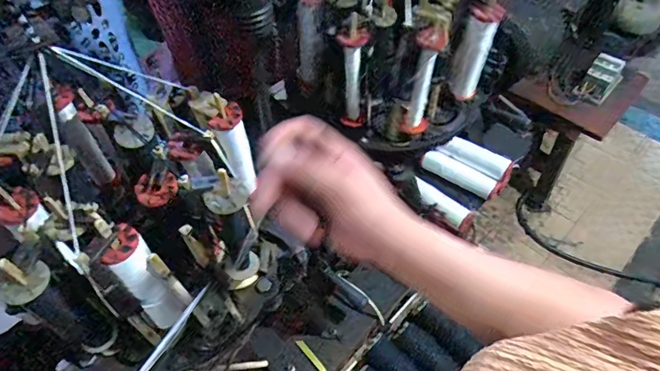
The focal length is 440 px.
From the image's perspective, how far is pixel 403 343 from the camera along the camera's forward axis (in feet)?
2.391

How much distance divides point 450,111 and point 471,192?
0.197 m

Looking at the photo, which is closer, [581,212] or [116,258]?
[116,258]

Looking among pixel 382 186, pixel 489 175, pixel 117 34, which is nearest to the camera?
pixel 382 186

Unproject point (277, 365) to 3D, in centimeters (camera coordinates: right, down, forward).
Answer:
(-8.1, 27.8, 68.4)

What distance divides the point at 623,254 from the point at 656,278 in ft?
0.380

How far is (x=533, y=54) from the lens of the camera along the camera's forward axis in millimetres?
912

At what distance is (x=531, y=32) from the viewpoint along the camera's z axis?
91.5 centimetres

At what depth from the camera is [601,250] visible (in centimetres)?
143.3

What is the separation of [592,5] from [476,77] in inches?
19.89

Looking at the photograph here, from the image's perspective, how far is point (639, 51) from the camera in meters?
1.591

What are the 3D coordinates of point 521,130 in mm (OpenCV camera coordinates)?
(395, -113, 911)

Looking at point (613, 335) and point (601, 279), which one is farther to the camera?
point (601, 279)

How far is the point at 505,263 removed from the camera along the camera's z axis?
37.0 centimetres

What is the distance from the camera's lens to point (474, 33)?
0.595 meters

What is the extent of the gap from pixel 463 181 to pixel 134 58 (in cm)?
60.3

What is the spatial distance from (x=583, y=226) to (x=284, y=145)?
1.443 m

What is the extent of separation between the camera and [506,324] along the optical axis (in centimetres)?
35.5

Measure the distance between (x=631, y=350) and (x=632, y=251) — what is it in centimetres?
145.0

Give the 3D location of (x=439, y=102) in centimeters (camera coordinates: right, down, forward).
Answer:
(17.2, -13.0, 69.2)

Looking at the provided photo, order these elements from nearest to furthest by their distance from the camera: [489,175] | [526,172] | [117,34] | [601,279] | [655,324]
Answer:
[655,324]
[117,34]
[489,175]
[601,279]
[526,172]

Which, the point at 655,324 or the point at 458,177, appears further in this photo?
the point at 458,177

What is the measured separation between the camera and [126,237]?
0.408 metres
